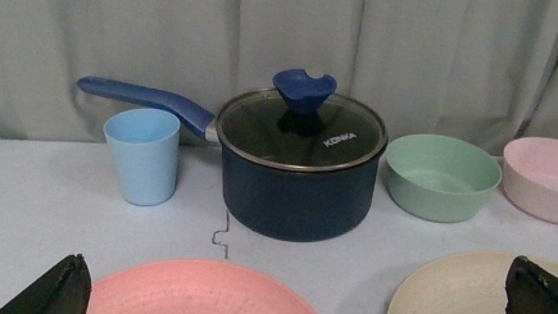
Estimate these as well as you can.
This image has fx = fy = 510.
Along the gripper frame's vertical axis, how far is the cream-beige plate at (441, 297) from where the gripper points? (in metres)
Down 0.249 meters.

Would the gripper still be short of the cream-beige plate at (441, 297) after advancing 0.1 meters in the direction it points? Yes or no?
Yes.

Along the gripper's pointing direction, how far is the fingertip plane from the light blue cup? (in metres)
0.359 meters.

Say whether the arm needs to shift left or right to align with the cream-beige plate at (441, 297).
Right.

left or right for the light blue cup
Left.

